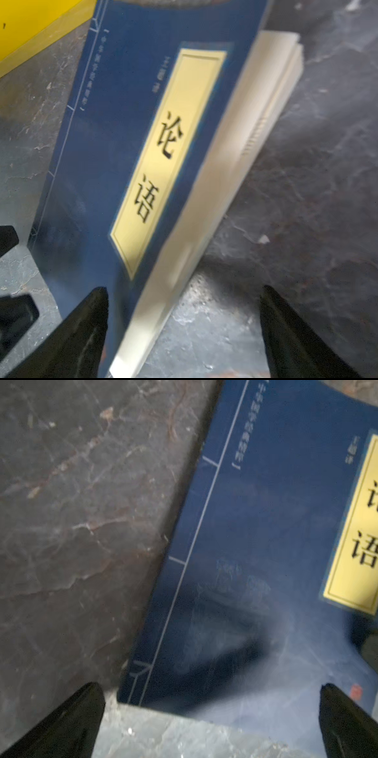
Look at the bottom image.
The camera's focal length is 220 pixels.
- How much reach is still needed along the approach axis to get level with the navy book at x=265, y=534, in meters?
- about 0.049 m
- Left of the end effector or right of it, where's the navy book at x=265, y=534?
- right
